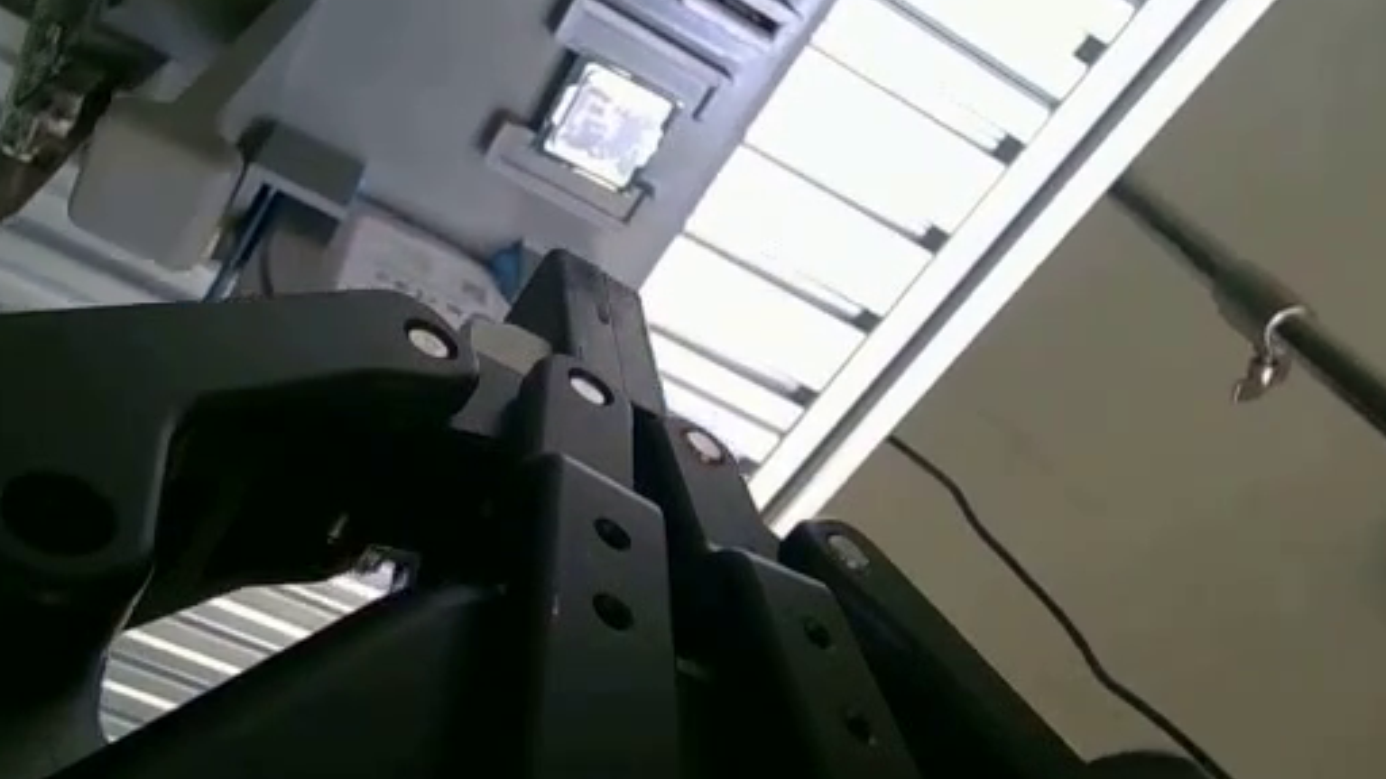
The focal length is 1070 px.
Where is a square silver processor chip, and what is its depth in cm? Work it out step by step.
Pixel: (607, 117)
Edges: (559, 100), (657, 152)
Apparent size = √((657 - 559)² + (152 - 100)²) = 111 px
Actual size ≈ 3.6 cm
Distance from the camera = focal length × actual size / apparent size = 1070 × 3.6 / 111 = 34.7 cm
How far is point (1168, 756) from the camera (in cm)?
176.1
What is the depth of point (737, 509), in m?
0.116
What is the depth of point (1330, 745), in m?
1.757
